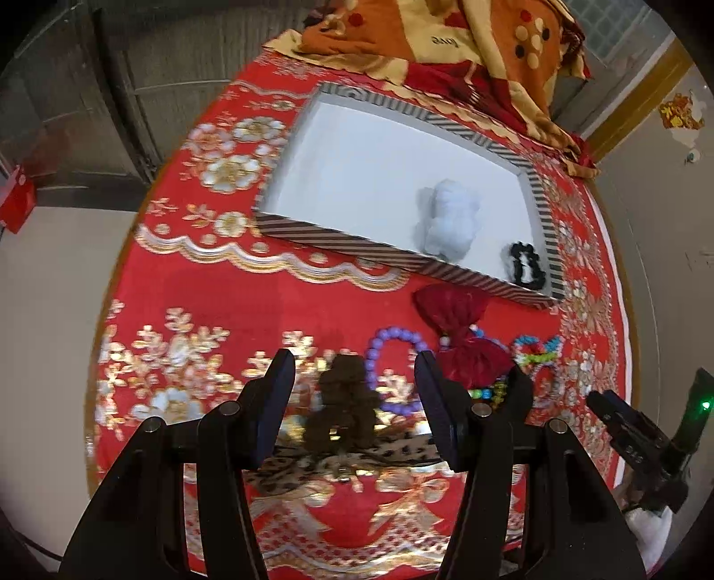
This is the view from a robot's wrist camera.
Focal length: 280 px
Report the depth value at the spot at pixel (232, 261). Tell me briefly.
Looks like 219 millimeters.

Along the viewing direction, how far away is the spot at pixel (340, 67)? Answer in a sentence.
Its depth is about 352 millimeters.

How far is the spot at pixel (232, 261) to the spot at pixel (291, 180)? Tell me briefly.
Around 102 millimeters.

